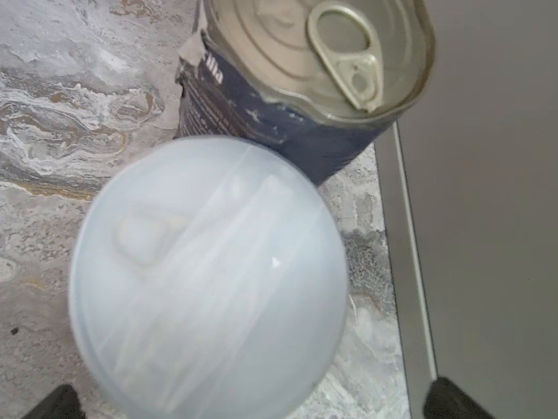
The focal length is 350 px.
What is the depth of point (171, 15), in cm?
21.8
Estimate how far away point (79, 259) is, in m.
0.088
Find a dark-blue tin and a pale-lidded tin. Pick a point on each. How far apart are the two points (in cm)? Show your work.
Dark-blue tin: pixel (314, 11), depth ≈ 10.2 cm
Pale-lidded tin: pixel (208, 289), depth ≈ 9.0 cm
Gap across the image ≈ 7.8 cm
Depth gap = 10.2 - 9.0 = 1.2 cm
Straight-line distance = √(gap across the image² + depth gap²) = √(7.8² + 1.2²) = 7.9 cm
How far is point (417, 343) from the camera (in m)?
0.185
